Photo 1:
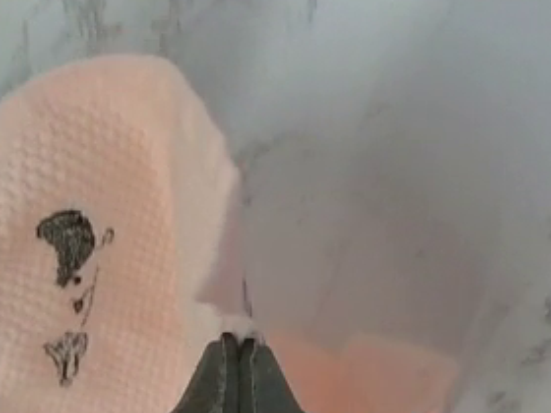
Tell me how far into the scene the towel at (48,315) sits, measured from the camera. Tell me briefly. I'd say 23.8 centimeters.
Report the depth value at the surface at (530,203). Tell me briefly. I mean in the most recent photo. 30.0 centimeters or so.
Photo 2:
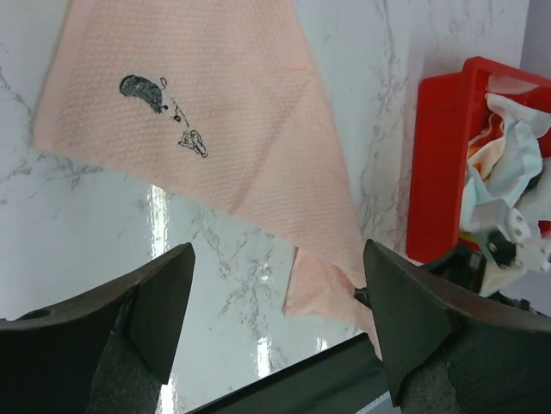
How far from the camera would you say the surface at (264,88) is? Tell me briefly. The surface at (264,88) sits about 31.7 centimeters away.
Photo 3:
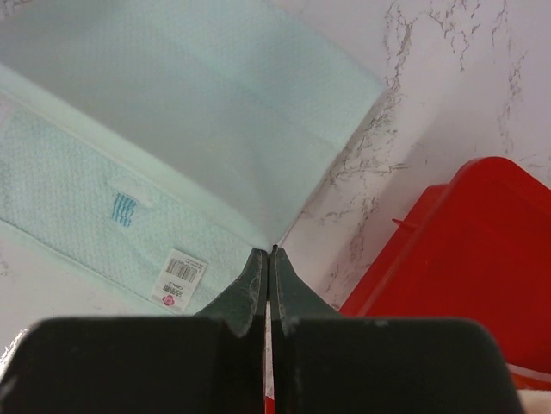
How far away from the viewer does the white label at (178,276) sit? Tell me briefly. 27.0 centimeters or so.
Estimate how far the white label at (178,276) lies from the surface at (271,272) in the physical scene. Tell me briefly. That's roughly 17.8 centimeters.
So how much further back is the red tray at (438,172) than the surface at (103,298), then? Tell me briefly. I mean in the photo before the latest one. The red tray at (438,172) is farther by 36.2 centimeters.
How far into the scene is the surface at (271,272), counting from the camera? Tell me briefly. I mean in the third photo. Looks like 11.2 centimeters.
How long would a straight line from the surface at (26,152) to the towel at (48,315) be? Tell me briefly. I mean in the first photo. Around 5.1 centimeters.
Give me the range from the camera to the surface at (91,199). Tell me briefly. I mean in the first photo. Close to 23.4 centimeters.
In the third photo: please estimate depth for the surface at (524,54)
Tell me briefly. Around 26.8 centimeters.
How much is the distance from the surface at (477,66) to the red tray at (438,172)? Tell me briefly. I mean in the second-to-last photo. Looks like 13.3 centimeters.
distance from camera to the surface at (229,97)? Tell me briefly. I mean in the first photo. 34.7 centimeters from the camera.
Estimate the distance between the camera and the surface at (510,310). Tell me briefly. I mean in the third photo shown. Somewhere near 27.9 centimeters.
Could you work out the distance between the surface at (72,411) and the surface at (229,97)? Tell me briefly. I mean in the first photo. Somewhere around 16.4 centimeters.
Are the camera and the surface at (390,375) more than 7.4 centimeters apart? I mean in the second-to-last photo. Yep.
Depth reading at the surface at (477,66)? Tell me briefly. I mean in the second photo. Maybe 39.7 centimeters.
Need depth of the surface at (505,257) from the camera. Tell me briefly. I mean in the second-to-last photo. 26.1 centimeters.
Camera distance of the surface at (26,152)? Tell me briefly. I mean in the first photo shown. 23.8 centimeters.
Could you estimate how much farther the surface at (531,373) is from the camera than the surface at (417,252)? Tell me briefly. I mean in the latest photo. 8.2 centimeters, approximately.
